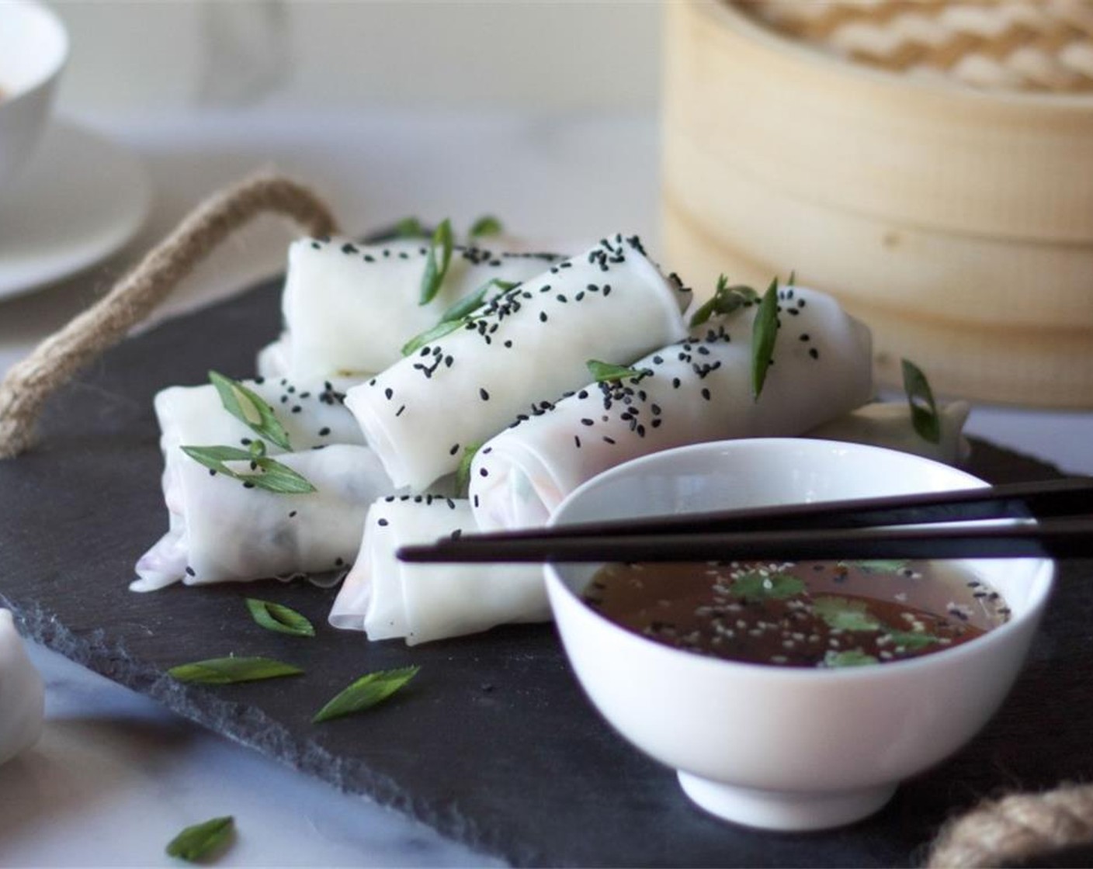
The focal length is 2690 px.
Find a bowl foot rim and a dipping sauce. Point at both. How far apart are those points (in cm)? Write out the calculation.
Bowl foot rim: pixel (784, 804), depth ~ 59.6 cm
Dipping sauce: pixel (799, 610), depth ~ 60.3 cm
Offset across the image ~ 4.3 cm
Depth offset = 60.3 - 59.6 = 0.7 cm
Distance = sqrt(offset across the image**2 + depth offset**2) = sqrt(4.3**2 + 0.7**2) = 4.4 cm
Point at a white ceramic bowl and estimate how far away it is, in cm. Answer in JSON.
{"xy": [786, 710], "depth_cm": 56.4}
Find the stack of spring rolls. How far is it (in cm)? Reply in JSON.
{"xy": [485, 419], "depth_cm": 69.0}
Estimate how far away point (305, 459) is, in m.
0.705
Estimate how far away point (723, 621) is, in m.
0.597
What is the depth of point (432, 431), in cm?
68.2
